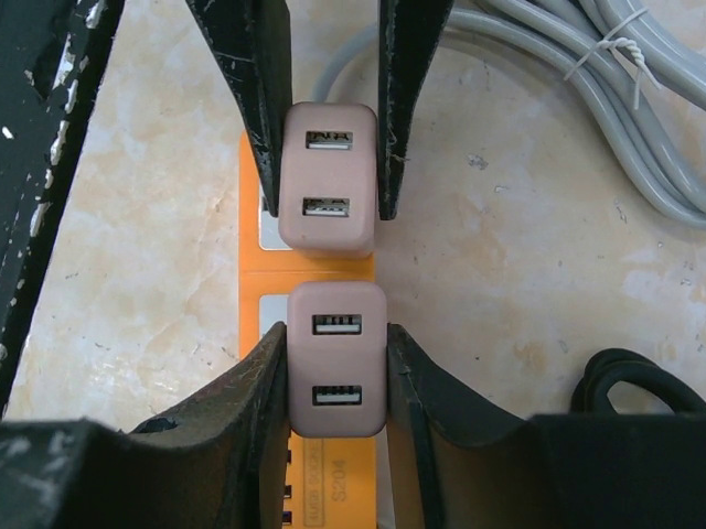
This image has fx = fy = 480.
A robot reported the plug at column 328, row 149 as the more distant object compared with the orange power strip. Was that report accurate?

Yes.

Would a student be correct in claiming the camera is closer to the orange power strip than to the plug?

Yes.

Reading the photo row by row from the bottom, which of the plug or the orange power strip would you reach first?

The orange power strip.

